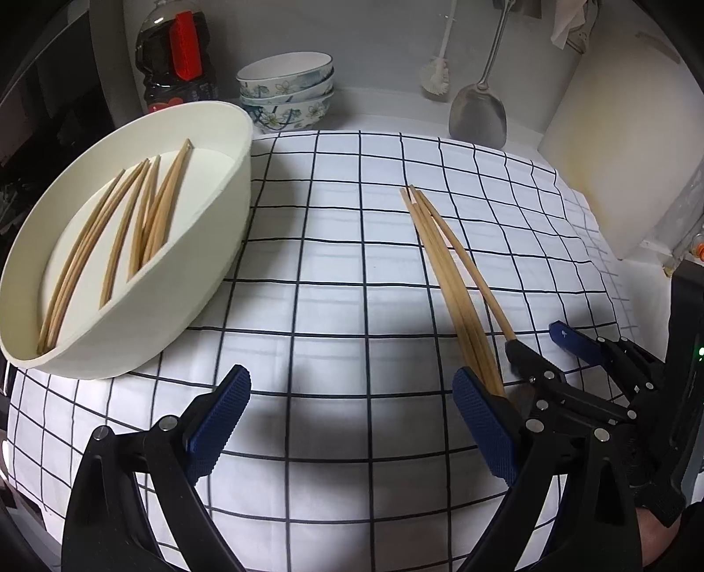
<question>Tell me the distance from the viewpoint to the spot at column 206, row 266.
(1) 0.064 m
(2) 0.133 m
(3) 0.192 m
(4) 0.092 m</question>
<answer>(2)</answer>
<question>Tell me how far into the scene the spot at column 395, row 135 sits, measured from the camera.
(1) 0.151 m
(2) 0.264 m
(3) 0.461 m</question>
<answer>(2)</answer>
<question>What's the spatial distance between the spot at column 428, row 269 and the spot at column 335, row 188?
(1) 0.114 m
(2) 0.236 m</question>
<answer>(1)</answer>
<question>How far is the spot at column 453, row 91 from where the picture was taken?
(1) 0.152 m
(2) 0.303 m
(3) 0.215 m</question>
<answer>(2)</answer>
